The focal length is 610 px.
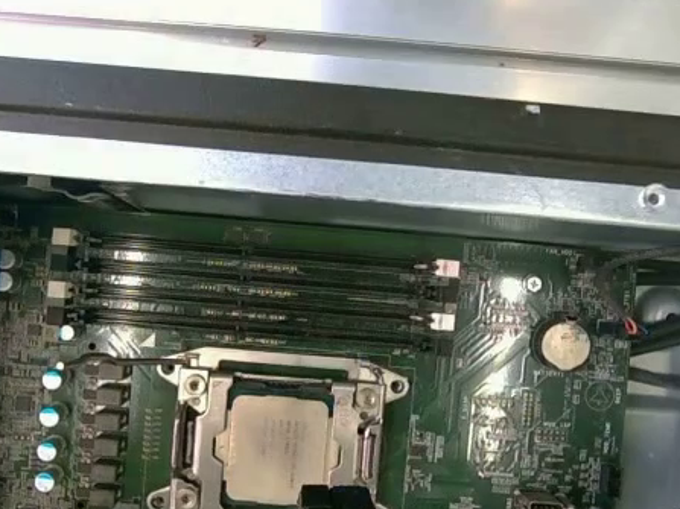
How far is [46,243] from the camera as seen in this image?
0.795 feet

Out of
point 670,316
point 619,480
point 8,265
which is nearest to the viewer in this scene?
point 8,265

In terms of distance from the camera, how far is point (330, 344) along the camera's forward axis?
0.249 meters

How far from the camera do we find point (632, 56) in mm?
291

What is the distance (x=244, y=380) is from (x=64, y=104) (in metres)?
0.165

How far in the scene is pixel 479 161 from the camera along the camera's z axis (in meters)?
0.102

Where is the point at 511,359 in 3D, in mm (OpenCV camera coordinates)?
(72, 44, 257)

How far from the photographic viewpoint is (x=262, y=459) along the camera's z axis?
0.239 m

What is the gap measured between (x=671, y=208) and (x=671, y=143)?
0.43 inches

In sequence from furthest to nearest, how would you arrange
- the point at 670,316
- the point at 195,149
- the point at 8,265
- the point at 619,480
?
the point at 670,316, the point at 619,480, the point at 8,265, the point at 195,149

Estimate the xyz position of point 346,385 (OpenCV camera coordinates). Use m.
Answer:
(0.002, 0.053, 0.244)

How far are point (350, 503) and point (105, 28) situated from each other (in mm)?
237

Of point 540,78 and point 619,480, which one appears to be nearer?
point 619,480

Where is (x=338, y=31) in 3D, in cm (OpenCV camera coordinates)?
(-0.1, -10.3, 28.3)

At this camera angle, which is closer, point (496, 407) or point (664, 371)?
point (496, 407)

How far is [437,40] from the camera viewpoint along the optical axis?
28.6cm

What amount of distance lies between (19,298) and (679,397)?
0.292 metres

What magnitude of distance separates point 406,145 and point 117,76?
0.159ft

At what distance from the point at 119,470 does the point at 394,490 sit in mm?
115

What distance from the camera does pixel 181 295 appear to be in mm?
245

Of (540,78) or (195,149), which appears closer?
(195,149)

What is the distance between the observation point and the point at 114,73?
0.318ft

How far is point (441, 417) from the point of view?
9.99 inches
